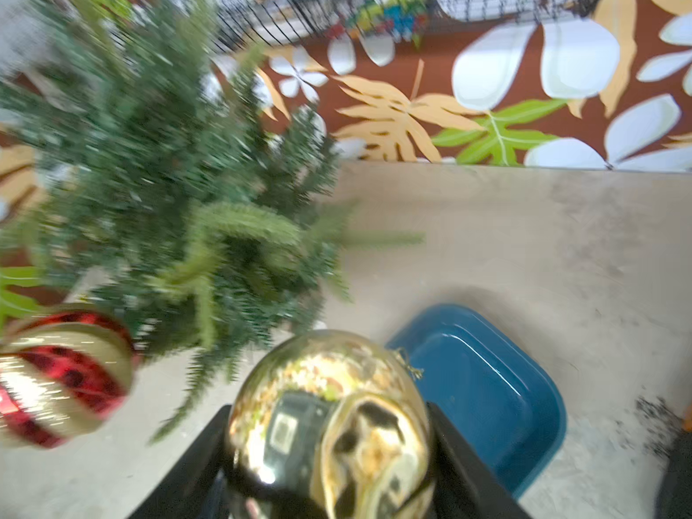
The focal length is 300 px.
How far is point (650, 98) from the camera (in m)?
0.378
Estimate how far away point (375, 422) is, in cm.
6.6
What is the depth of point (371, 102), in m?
0.506
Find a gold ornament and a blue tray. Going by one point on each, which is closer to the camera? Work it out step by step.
Gold ornament: pixel (329, 437), depth ≈ 6.4 cm
Blue tray: pixel (487, 385), depth ≈ 35.6 cm
Depths: 6.4 < 35.6
Answer: gold ornament
